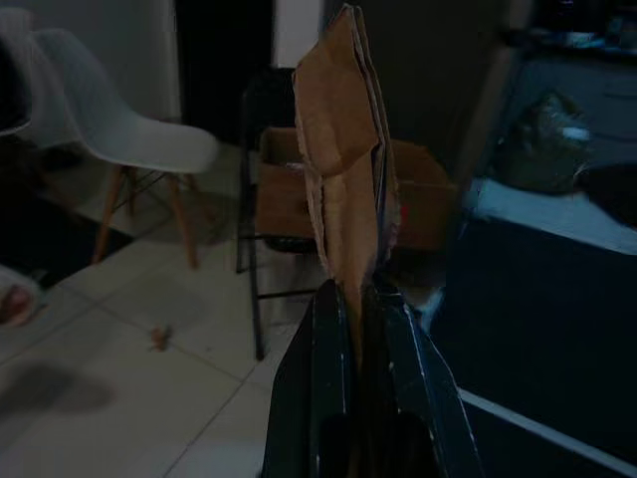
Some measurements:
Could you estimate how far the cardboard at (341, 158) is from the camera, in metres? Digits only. 0.113
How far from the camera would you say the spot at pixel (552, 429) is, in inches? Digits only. 38.7
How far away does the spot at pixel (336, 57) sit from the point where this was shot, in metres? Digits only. 0.118
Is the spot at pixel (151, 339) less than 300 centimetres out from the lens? Yes
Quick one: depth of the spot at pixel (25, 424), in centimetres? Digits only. 88.3
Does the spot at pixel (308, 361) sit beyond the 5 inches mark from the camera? No
